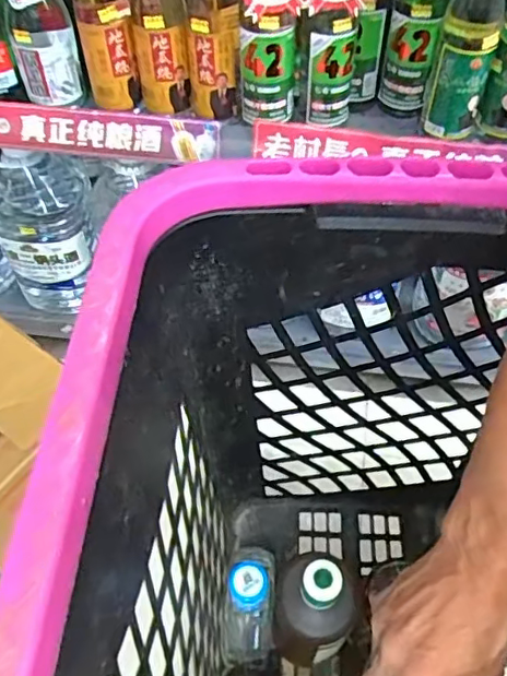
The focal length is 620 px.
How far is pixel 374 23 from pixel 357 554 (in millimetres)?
601

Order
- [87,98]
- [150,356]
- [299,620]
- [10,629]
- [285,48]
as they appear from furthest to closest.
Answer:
[87,98] → [285,48] → [299,620] → [150,356] → [10,629]

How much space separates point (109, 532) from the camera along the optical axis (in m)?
0.32

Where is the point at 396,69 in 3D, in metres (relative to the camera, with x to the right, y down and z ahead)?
(0.174, -0.327, 0.738)

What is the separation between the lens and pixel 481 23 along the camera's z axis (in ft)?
2.16

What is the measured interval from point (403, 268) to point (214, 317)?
14.4 centimetres

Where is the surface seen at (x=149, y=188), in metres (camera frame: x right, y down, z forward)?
(-0.063, -0.091, 0.375)

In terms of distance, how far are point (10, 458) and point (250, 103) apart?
0.53m

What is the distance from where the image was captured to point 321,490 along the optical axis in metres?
0.70

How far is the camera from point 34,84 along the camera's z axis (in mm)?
755

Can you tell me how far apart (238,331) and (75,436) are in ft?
0.71

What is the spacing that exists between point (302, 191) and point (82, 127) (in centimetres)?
49.3

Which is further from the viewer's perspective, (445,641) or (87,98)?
(87,98)

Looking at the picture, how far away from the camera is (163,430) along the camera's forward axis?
0.44m

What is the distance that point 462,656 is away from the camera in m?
0.36

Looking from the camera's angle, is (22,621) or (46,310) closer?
(22,621)

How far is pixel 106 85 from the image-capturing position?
76.5cm

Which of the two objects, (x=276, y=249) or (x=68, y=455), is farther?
(x=276, y=249)

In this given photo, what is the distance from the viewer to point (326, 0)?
62.9 cm

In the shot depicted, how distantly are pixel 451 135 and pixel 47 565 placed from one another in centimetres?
65.4

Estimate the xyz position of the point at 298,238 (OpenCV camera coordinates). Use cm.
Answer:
(3.1, -6.8, 42.2)

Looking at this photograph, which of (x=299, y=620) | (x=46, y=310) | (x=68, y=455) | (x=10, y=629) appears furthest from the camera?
(x=46, y=310)

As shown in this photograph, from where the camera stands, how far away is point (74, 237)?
36.14 inches
